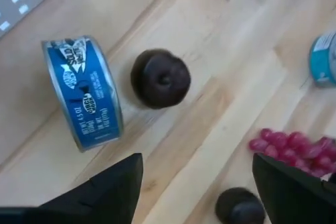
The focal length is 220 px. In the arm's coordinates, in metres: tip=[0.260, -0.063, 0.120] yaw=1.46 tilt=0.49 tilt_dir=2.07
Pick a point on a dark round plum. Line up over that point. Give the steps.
Dark round plum: at (159, 78)
Going straight down, the gripper lands at: (140, 131)
Gap right in the image: about 0.006 m
Gap up in the image: about 0.051 m
Image right, in the arm's axes = (cos(yaw), sin(yaw)) = (cos(1.46), sin(1.46)) = (0.111, 0.994)
Image up, in the arm's axes = (-sin(yaw), cos(yaw)) = (-0.994, 0.111)
Move = gap right * image right + gap up * image up = 0.006 * (0.111, 0.994) + 0.051 * (-0.994, 0.111) = (-0.050, 0.012) m
Goal = tip + move = (0.260, -0.063) + (-0.050, 0.012) = (0.210, -0.051) m
Length of the move = sqrt((-0.050)^2 + 0.012^2) = 0.051 m
Lined up before moving (within 0.02 m)? 0.051 >= 0.02, so no
